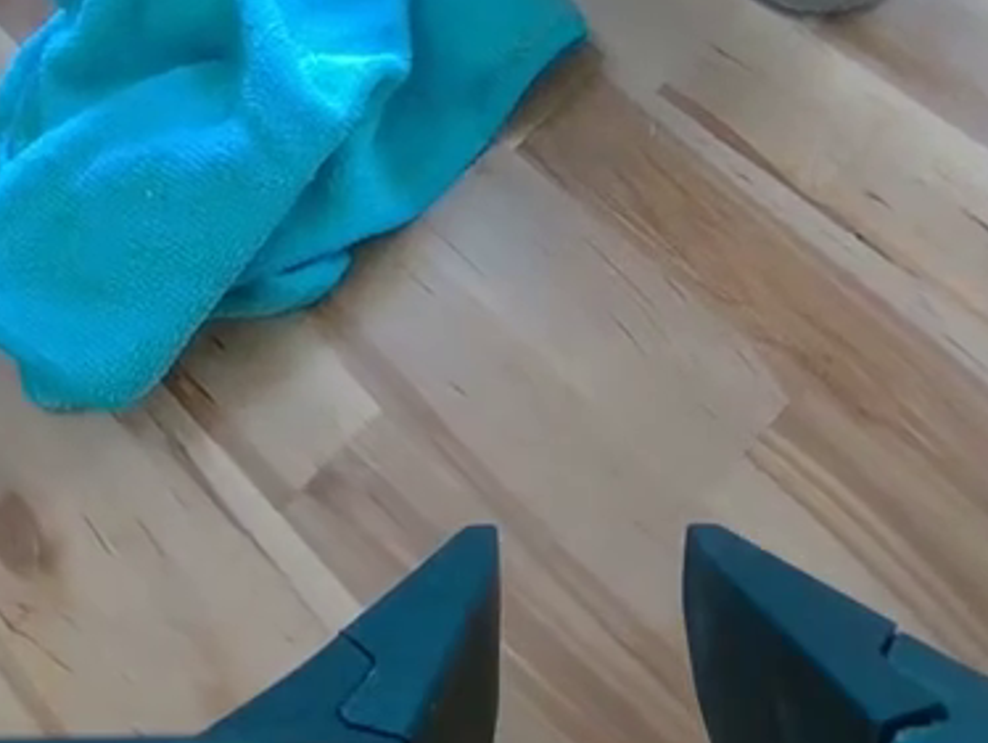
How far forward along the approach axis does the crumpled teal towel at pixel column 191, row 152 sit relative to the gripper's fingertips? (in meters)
0.154 m
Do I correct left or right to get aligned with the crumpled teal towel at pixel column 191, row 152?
Left
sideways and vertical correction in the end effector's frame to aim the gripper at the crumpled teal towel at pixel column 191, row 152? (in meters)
0.104 m to the left, 0.041 m up
